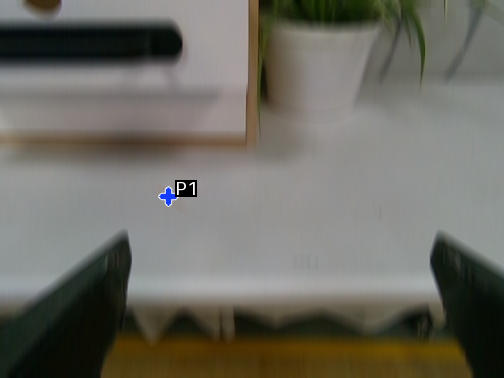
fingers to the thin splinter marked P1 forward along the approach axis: 9 inches
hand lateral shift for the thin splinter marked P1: 3 inches to the left
